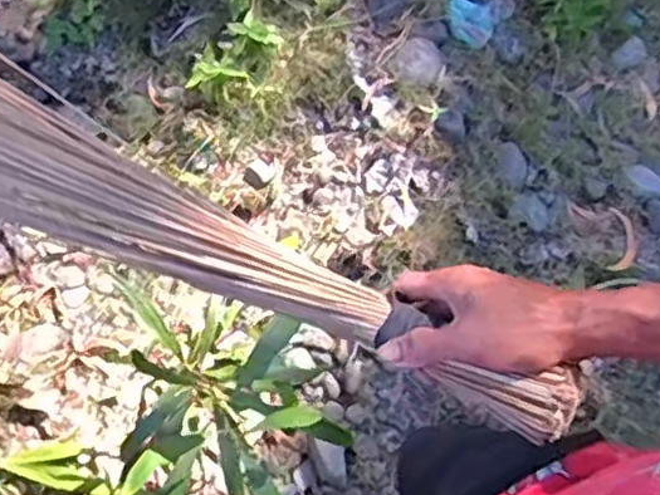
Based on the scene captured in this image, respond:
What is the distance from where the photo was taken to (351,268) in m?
1.31

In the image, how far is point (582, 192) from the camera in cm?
134.5

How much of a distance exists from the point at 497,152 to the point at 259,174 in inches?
15.27

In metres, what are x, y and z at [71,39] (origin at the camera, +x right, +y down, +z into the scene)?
(-0.461, -0.370, 1.406)

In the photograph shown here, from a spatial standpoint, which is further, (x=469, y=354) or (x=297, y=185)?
(x=297, y=185)

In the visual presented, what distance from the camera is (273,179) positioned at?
1.31m

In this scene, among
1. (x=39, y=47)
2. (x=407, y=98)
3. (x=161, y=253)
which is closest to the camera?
(x=161, y=253)

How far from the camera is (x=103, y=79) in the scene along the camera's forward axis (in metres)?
1.40

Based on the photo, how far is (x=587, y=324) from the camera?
524 millimetres

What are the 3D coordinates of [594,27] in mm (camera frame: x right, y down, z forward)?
(452, -379, 1392)

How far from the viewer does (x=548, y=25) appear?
1386mm

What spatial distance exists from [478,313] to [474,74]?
0.87 m

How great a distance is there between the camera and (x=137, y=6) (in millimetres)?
1405

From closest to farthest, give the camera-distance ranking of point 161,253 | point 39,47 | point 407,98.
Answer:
point 161,253, point 407,98, point 39,47

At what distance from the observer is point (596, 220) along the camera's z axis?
134.2cm

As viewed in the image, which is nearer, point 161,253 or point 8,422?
point 161,253

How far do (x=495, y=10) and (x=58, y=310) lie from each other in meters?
0.92

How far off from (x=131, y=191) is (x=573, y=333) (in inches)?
14.08

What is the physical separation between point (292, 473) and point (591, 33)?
902 mm

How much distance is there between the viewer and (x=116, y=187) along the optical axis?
65.5 centimetres

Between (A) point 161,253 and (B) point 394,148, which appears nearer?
(A) point 161,253

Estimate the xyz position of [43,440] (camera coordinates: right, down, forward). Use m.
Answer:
(-0.475, 0.319, 1.328)

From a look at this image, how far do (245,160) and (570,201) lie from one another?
1.757 feet
